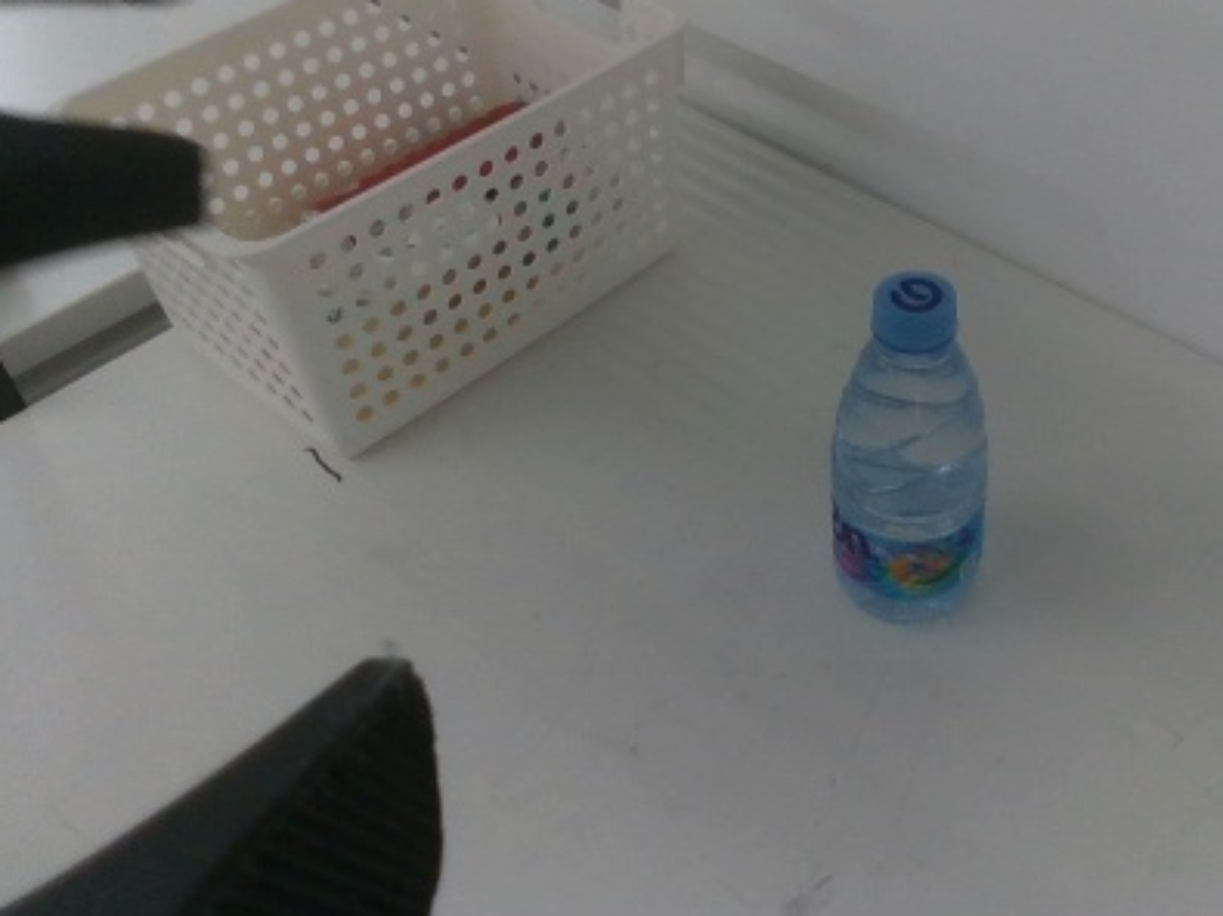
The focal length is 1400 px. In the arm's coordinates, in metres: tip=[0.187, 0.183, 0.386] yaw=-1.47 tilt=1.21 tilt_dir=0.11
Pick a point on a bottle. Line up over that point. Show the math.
Bottle: at (905, 465)
Going straight down, the gripper lands: below the picture
Gap right in the picture ≈ 0.034 m
Gap up in the picture ≈ 0.312 m
Picture right, in the arm's axes = (cos(yaw), sin(yaw)) = (cos(-1.47), sin(-1.47)) = (0.101, -0.995)
Picture up, in the arm's axes = (-sin(yaw), cos(yaw)) = (0.995, 0.101)
Move = gap right × picture right + gap up × picture up = 0.034 × (0.101, -0.995) + 0.312 × (0.995, 0.101) = (0.314, -0.002) m
Target = tip + move = (0.187, 0.183) + (0.314, -0.002) = (0.501, 0.181) m
Distance to move = √(0.314² + (-0.002)²) = 0.314 m
Lined up before the move (within 0.02 m)? 0.314 ≥ 0.02, so no
